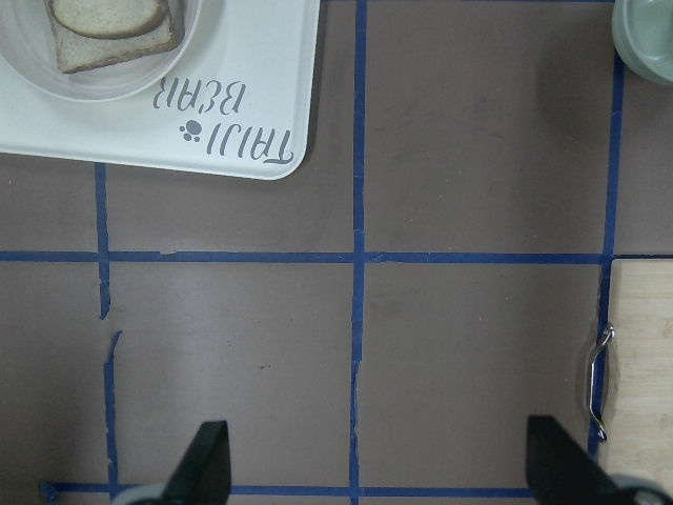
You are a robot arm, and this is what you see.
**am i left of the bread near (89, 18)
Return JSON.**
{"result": false}

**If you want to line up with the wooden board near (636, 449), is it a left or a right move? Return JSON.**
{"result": "right"}

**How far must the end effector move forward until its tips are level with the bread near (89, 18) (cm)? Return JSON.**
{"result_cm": 28.1}

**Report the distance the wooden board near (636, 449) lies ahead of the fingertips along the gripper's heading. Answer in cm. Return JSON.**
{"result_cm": 29.9}

